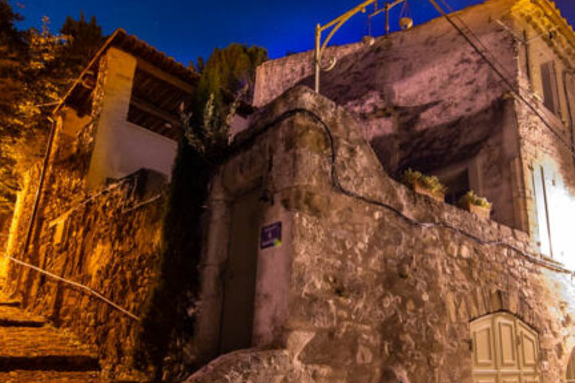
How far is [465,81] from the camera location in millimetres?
9644

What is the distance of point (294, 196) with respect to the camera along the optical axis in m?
4.81

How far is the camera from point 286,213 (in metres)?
4.79

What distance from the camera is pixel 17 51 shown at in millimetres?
10820

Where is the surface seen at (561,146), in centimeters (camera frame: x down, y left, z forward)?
(-89, -554, 935)

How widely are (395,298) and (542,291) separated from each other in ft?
11.8

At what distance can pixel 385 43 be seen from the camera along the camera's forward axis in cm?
1153

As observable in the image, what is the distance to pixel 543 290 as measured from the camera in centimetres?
729

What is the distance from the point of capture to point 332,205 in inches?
195

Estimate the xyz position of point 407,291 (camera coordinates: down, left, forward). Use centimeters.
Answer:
(112, -137, 525)

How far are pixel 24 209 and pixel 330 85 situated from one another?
867 cm

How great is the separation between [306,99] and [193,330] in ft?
8.91

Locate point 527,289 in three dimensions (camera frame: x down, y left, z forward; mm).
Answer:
(1486, -3692, 6974)

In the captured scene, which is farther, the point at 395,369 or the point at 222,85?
the point at 222,85

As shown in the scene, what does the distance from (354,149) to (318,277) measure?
1.53 metres

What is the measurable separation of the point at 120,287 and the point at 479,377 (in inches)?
206

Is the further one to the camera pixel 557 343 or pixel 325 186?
pixel 557 343

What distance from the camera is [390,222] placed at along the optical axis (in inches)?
213

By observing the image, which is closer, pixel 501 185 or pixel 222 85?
pixel 222 85

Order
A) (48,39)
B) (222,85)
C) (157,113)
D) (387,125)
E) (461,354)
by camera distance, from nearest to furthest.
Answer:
(461,354) → (222,85) → (387,125) → (157,113) → (48,39)

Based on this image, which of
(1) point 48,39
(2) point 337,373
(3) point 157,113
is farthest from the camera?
(1) point 48,39

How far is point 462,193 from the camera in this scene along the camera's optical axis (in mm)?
9066

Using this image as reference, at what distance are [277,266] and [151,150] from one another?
8.24 metres
